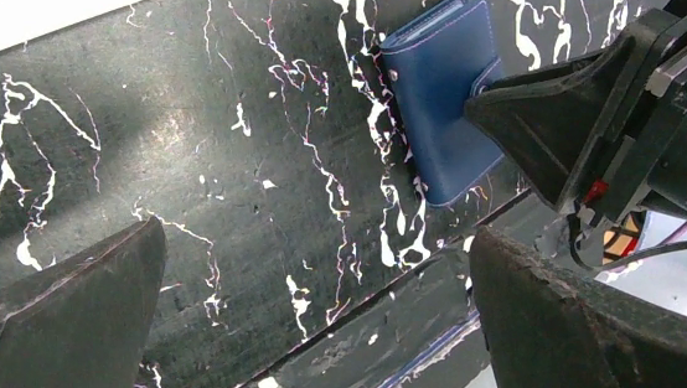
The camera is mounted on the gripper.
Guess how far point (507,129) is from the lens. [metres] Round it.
The camera is 0.28 m from point (507,129).
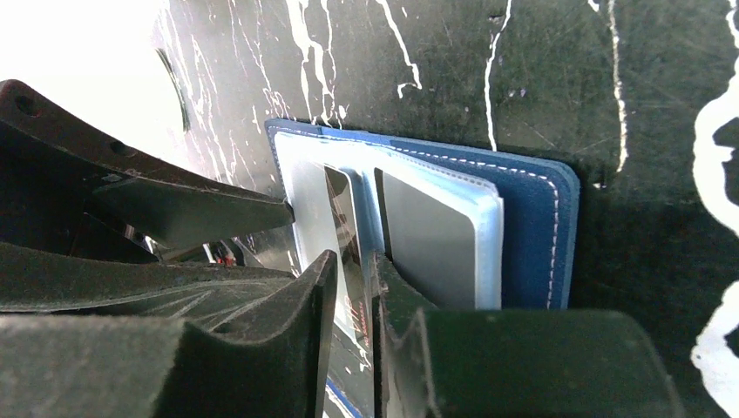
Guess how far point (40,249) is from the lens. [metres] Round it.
The camera is 0.14 m from point (40,249).
